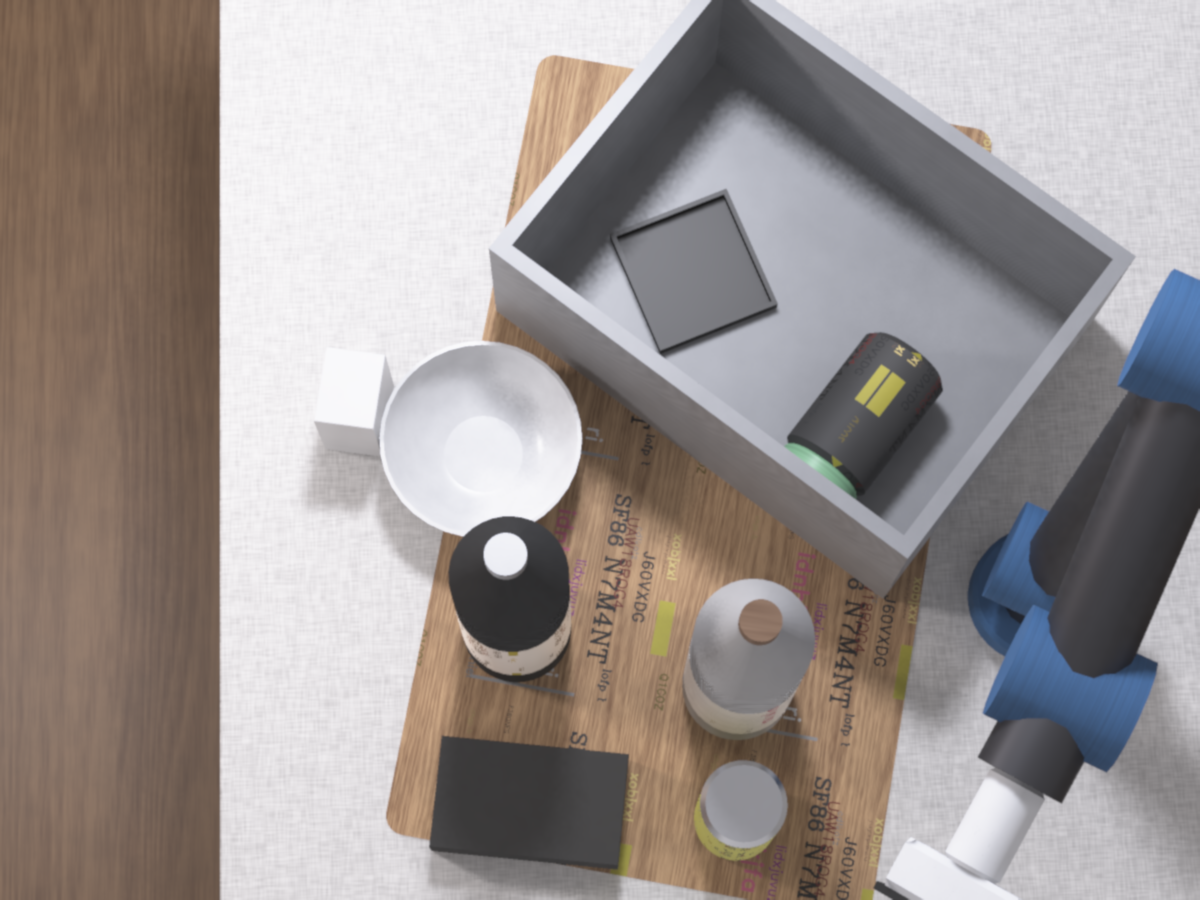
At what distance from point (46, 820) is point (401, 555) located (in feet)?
2.54

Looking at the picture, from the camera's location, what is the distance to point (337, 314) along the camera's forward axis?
219.3 centimetres

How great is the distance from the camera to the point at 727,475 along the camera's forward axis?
7.011 feet

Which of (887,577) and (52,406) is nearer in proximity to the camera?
(887,577)

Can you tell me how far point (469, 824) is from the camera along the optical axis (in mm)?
2058

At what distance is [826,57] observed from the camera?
6.792ft

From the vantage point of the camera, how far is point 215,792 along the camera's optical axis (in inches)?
107.67

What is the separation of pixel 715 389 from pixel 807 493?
196mm

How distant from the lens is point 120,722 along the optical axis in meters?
2.75

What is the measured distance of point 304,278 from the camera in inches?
86.63

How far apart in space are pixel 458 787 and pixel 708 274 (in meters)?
0.48

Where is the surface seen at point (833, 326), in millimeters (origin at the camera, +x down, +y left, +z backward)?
(-103, -194, -2188)

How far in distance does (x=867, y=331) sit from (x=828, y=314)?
35mm

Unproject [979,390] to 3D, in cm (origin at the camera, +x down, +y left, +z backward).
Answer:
(-4.9, -31.4, -217.6)

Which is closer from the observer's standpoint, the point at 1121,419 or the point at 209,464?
the point at 1121,419

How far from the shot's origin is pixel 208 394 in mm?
2834
